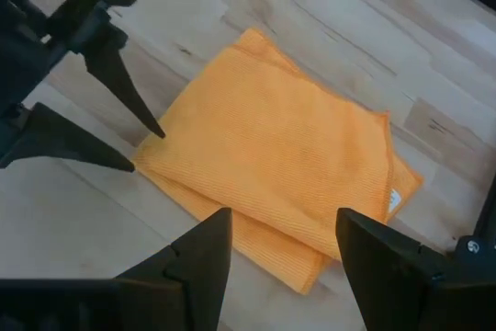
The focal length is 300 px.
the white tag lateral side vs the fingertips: right
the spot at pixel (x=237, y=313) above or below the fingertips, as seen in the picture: below
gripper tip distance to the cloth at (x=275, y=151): 160 millimetres
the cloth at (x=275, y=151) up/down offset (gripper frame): down by 25 millimetres
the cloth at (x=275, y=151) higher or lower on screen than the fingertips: higher
